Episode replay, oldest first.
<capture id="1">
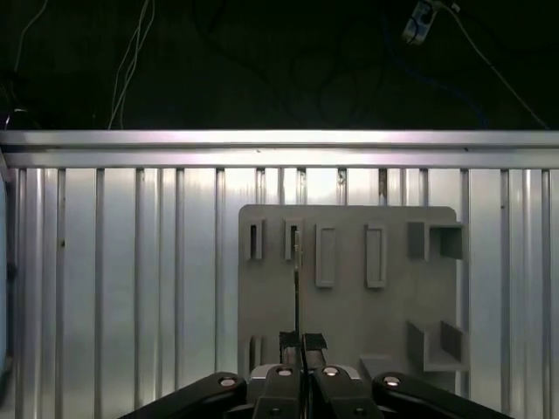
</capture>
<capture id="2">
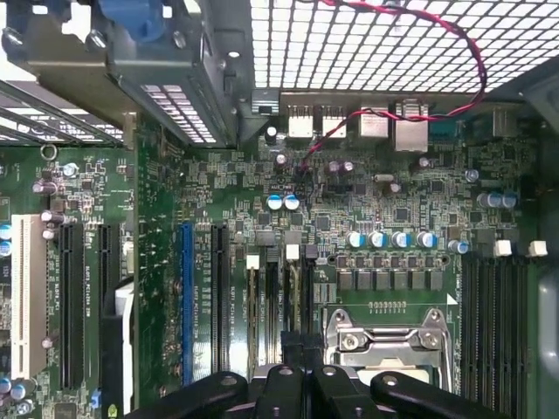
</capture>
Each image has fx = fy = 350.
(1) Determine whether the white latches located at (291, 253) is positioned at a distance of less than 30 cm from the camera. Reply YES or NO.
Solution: YES
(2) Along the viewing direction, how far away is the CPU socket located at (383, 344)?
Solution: ~19.4 cm
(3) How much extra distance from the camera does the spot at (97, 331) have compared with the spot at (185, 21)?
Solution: ~10.8 cm
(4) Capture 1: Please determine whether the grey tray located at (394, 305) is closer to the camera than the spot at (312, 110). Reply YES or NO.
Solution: YES
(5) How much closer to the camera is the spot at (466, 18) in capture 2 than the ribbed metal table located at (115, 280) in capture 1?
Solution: 23.9 cm
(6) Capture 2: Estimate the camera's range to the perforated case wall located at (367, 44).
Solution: ~11.7 cm
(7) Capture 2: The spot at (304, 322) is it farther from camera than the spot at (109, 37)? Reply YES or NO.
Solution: YES
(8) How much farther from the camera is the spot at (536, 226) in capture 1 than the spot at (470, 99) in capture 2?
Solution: 16.6 cm
